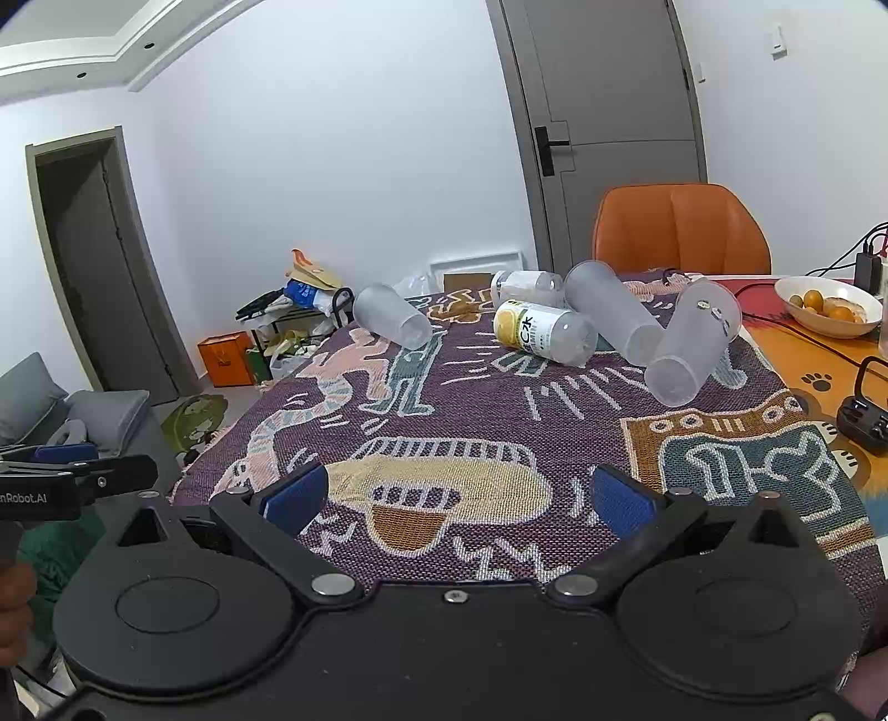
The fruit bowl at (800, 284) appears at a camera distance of 0.485 m.
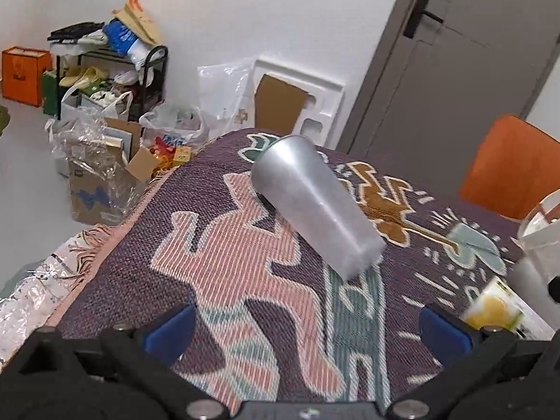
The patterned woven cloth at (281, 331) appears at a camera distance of 0.277 m.
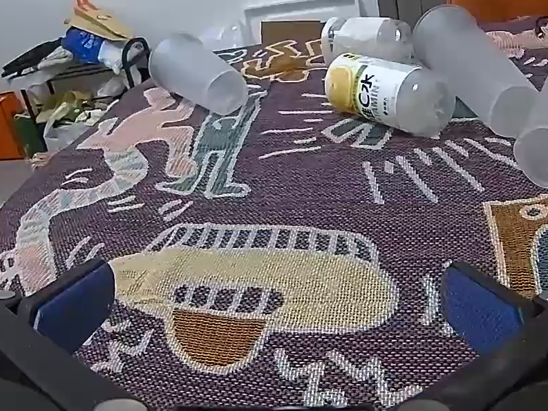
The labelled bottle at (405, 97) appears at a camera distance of 0.445 m.
